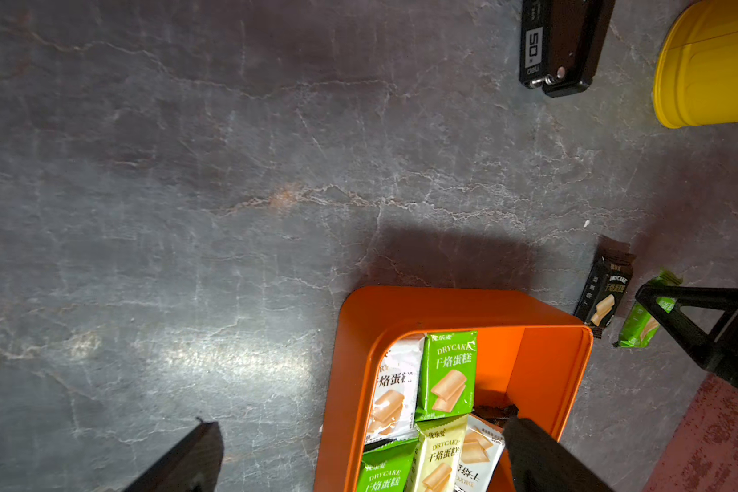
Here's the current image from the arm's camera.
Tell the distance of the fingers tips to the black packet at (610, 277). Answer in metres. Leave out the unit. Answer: 0.31
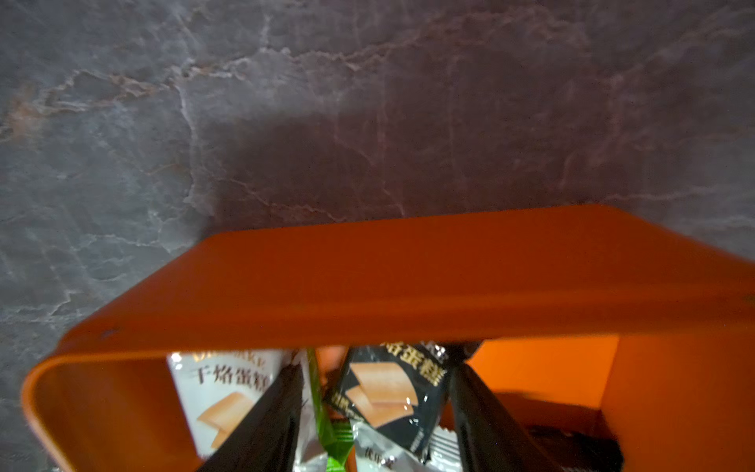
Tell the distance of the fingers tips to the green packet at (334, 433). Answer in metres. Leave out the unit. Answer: 0.05
